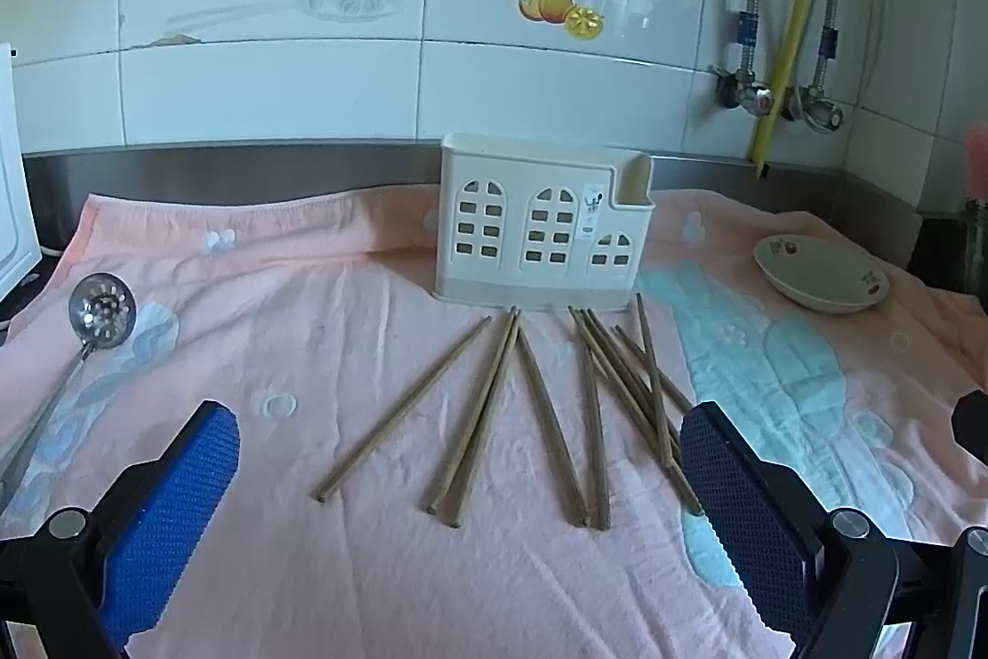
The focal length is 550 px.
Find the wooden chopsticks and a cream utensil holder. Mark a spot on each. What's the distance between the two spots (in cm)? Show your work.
Wooden chopsticks: at (547, 418), depth ≈ 36.4 cm
Cream utensil holder: at (539, 229), depth ≈ 47.1 cm
Difference in the image plane ≈ 13.5 cm
Depth difference = 47.1 − 36.4 = 10.7 cm
Total distance = √(difference in the image plane² + depth difference²) = √(13.5² + 10.7²) = 17.2 cm
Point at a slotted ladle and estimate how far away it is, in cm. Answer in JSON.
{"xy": [101, 313], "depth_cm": 38.5}
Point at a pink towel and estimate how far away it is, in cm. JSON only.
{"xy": [293, 611], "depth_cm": 21.8}
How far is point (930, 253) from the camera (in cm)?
54.4
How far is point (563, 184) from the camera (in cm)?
45.2
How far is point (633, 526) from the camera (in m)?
0.282
